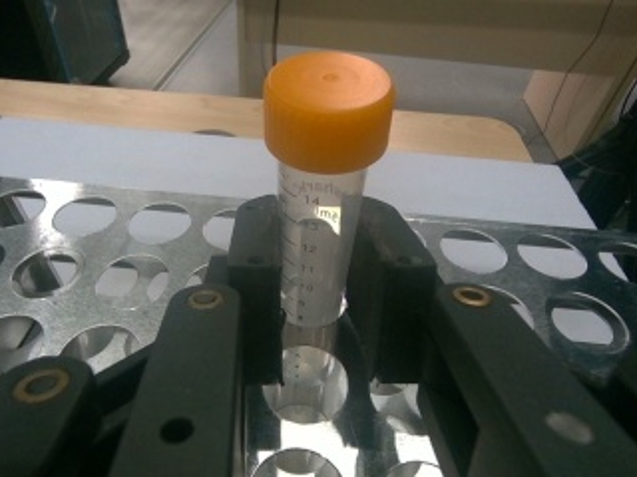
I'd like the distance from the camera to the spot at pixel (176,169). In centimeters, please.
Approx. 26.8 centimeters

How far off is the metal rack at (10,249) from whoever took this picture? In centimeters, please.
Approx. 11.4 centimeters

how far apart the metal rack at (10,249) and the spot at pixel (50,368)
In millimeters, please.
Approx. 76 millimeters

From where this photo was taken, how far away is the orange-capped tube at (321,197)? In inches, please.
Approx. 2.6 inches

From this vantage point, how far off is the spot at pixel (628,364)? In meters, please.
Approx. 0.064 meters

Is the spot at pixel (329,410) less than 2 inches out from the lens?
No

